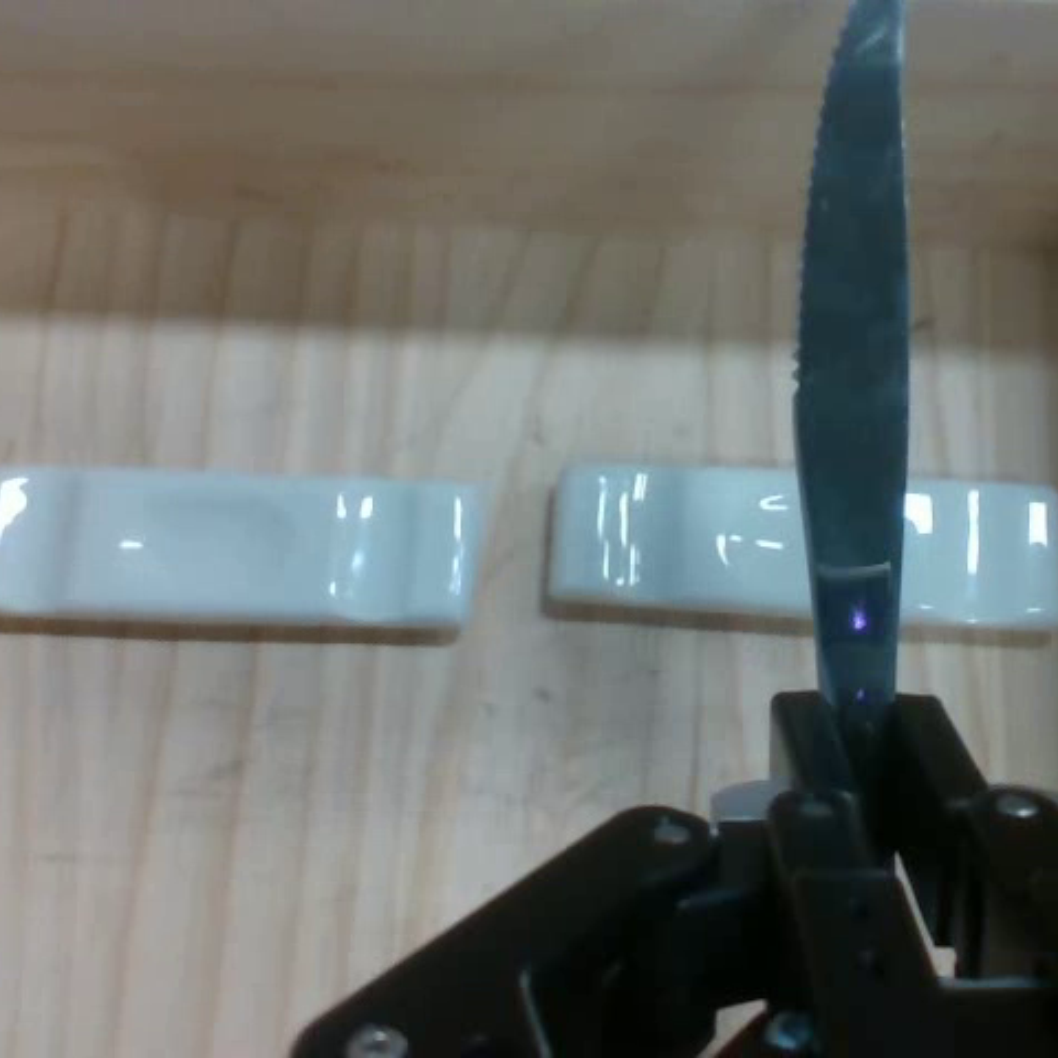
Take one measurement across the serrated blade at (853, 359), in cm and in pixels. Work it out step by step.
True size ≈ 1.4 cm
Endpoints: (799, 359), (907, 359)
Apparent size = 907 − 799 = 108 px
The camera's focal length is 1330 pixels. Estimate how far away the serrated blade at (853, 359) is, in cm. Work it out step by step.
Distance = focal length × true size ÷ apparent size = 1330 × 1.4 ÷ 108 = 17.2 cm
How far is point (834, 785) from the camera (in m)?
0.15
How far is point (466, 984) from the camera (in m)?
0.11
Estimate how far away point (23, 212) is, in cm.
31.3
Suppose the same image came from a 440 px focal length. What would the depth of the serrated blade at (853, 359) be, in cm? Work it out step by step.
Distance = focal length × true size ÷ apparent size = 440 × 1.4 ÷ 108 = 5.7 cm
